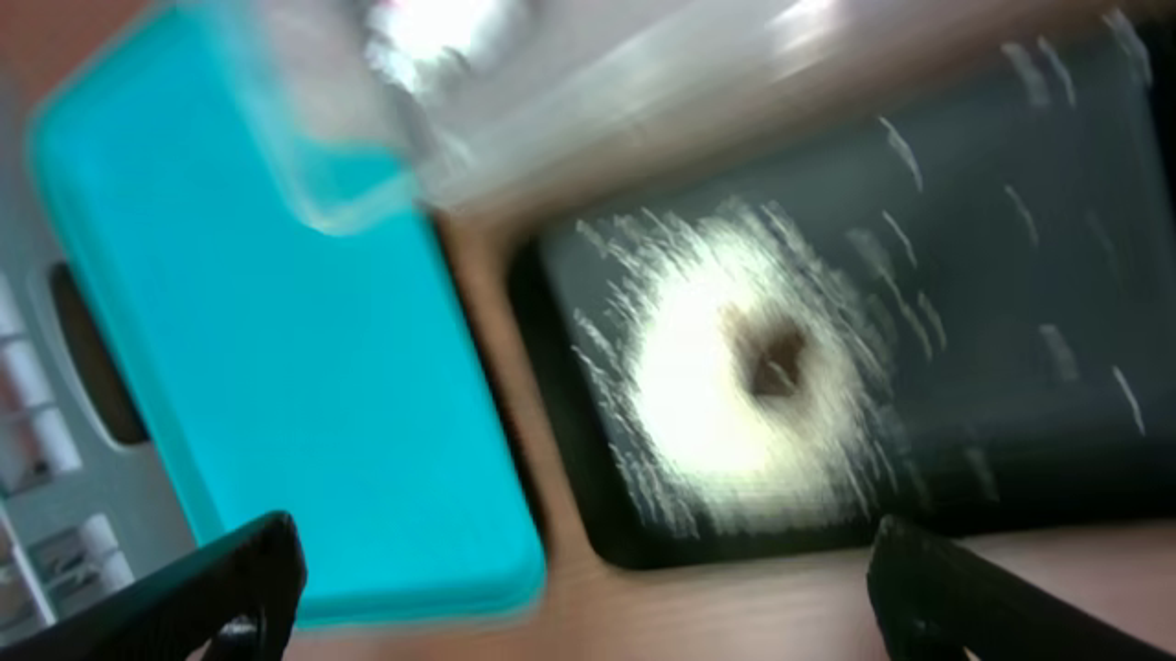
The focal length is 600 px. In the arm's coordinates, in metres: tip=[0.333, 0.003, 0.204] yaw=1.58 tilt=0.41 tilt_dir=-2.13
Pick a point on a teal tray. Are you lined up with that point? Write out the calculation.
Teal tray: at (283, 327)
Spot straight below the gripper: (734, 315)
Error right in the picture ≈ -0.292 m
Error up in the picture ≈ -0.029 m
Picture right, in the arm's axes = (cos(yaw), sin(yaw)) = (cos(1.58), sin(1.58)) = (-0.009, 1.000)
Picture up, in the arm's axes = (-sin(yaw), cos(yaw)) = (-1.000, -0.009)
Move = error right * picture right + error up * picture up = -0.292 * (-0.009, 1.000) + (-0.029) * (-1.000, -0.009) = (0.032, -0.292) m
New position = tip + move = (0.333, 0.003) + (0.032, -0.292) = (0.365, -0.289) m
Distance to move = sqrt(0.032^2 + (-0.292)^2) = 0.294 m
Lined up (within 0.02 m)? 0.294 >= 0.02, so no
